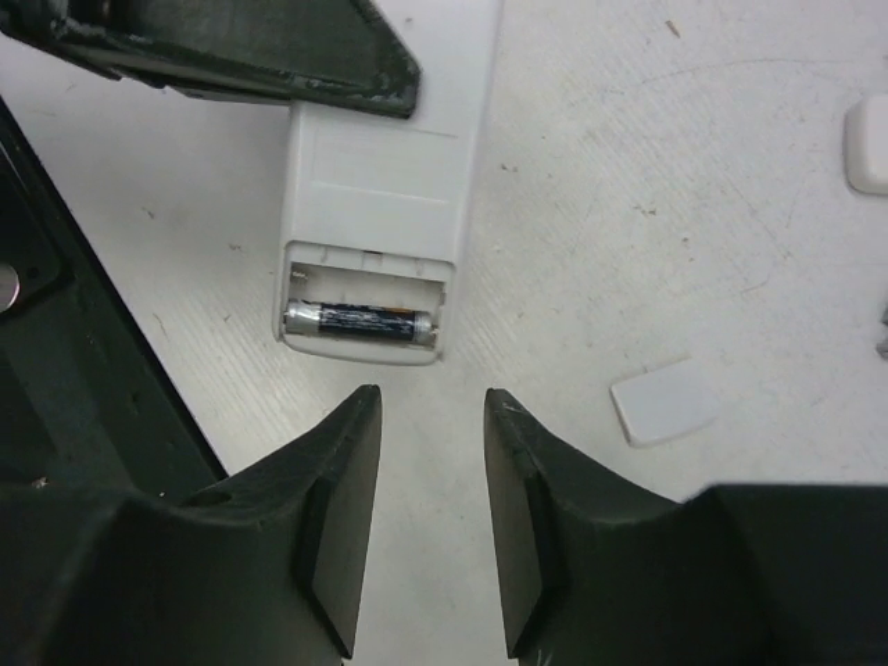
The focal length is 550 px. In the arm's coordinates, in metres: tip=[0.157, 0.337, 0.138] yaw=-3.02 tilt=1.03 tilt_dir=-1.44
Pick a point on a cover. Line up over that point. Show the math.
Cover: pixel (663, 403)
Spot straight below the gripper: (438, 410)
Gap right in the picture ≈ 0.118 m
Gap up in the picture ≈ 0.005 m
Picture right, in the arm's axes = (cos(yaw), sin(yaw)) = (cos(-3.02), sin(-3.02)) = (-0.993, -0.121)
Picture up, in the arm's axes = (-sin(yaw), cos(yaw)) = (0.121, -0.993)
Move = gap right × picture right + gap up × picture up = 0.118 × (-0.993, -0.121) + 0.005 × (0.121, -0.993) = (-0.117, -0.019) m
New position = tip + move = (0.157, 0.337) + (-0.117, -0.019) = (0.040, 0.318) m
Distance to move = √((-0.117)² + (-0.019)²) = 0.119 m
Already lined up (within 0.02 m)? 0.119 ≥ 0.02, so no
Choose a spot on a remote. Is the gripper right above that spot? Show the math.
Remote: pixel (382, 153)
Spot straight below the gripper: (438, 410)
Gap right in the picture ≈ -0.013 m
Gap up in the picture ≈ 0.066 m
Picture right, in the arm's axes = (cos(yaw), sin(yaw)) = (cos(-3.02), sin(-3.02)) = (-0.993, -0.121)
Picture up, in the arm's axes = (-sin(yaw), cos(yaw)) = (0.121, -0.993)
Move = gap right × picture right + gap up × picture up = -0.013 × (-0.993, -0.121) + 0.066 × (0.121, -0.993) = (0.021, -0.064) m
New position = tip + move = (0.157, 0.337) + (0.021, -0.064) = (0.178, 0.273) m
Distance to move = √(0.021² + (-0.064)²) = 0.067 m
Lined up (within 0.02 m)? 0.067 ≥ 0.02, so no
